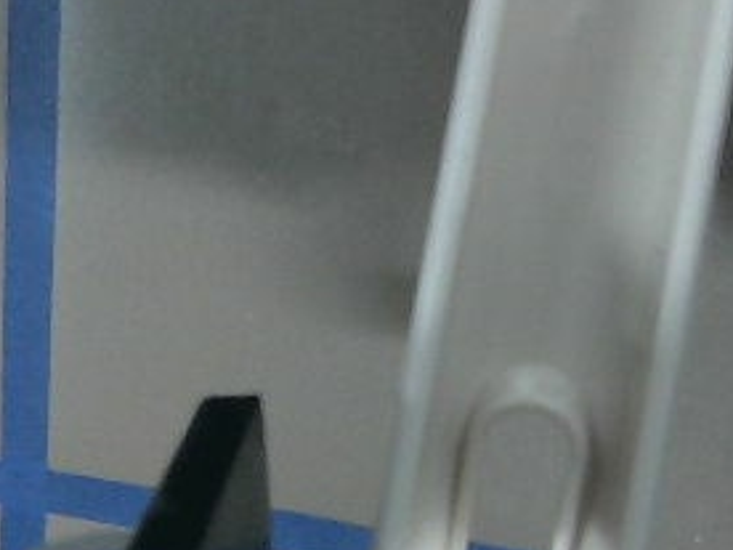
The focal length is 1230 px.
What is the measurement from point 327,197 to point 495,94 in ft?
0.189

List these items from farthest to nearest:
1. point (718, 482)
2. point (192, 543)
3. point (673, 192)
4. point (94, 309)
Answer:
1. point (94, 309)
2. point (718, 482)
3. point (673, 192)
4. point (192, 543)

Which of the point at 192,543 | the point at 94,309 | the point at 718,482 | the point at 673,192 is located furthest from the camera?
the point at 94,309

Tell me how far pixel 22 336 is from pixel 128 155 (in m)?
0.043

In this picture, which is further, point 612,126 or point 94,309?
point 94,309

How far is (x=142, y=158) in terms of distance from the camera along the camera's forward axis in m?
0.232

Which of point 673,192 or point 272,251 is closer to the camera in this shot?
point 673,192

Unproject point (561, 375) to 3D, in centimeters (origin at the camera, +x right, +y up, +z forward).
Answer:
(2.9, -1.5, 18.2)

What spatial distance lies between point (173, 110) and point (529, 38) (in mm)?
78

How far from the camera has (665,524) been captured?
0.736 feet

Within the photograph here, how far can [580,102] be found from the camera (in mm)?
180

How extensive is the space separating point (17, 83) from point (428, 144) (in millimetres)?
78

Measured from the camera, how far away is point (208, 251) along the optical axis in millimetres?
233

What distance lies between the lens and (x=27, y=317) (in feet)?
0.806

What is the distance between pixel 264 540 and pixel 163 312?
10.1 cm

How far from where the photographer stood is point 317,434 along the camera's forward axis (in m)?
0.236

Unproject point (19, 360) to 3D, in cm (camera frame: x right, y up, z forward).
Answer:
(-6.7, -1.6, 24.8)

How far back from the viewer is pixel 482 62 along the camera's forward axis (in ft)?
0.555

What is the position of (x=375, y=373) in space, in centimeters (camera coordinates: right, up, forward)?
(0.2, -1.8, 23.1)

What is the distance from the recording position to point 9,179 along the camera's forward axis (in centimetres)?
23.9

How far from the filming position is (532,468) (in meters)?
0.231

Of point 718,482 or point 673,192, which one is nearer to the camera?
point 673,192

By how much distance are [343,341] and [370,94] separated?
46 millimetres
